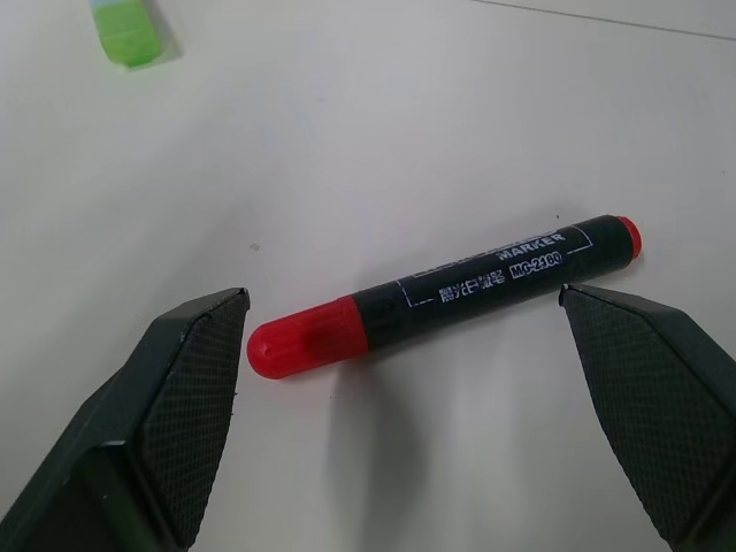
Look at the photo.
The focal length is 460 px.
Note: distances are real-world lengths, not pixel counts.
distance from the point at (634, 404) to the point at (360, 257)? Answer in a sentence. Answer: The Euclidean distance from the point at (634, 404) to the point at (360, 257) measures 0.095 m.
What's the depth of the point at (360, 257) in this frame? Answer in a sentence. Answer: Looking through the camera, the point at (360, 257) is about 0.154 m away.
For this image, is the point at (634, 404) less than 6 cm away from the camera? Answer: no
